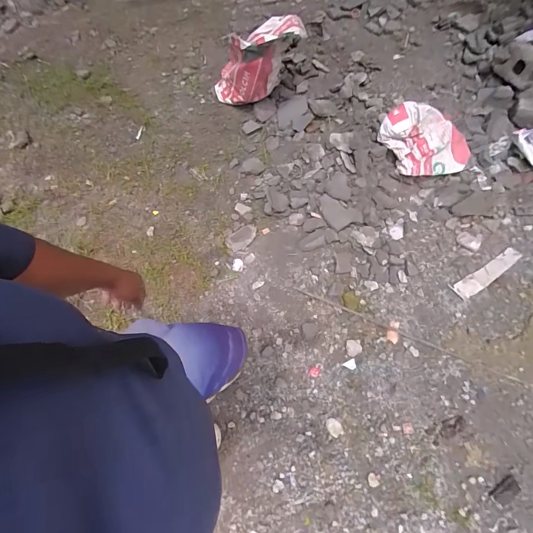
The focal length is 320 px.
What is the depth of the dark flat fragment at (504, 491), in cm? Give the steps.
Endpoints: (514, 476), (493, 499)
True size: about 11.3 cm
Size in pixels = sqrt((514 - 493)^2 + (499 - 476)^2) = 31 px
Depth = focal length * true size / size in pixels = 320 * 11.3 / 31 = 116.6 cm
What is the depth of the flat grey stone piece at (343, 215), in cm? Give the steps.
Endpoints: (318, 199), (363, 221)
True size: about 25.1 cm
Size in pixels = sqrt((363 - 318)^2 + (221 - 199)^2) = 50 px
Depth = focal length * true size / size in pixels = 320 * 25.1 / 50 = 160.6 cm
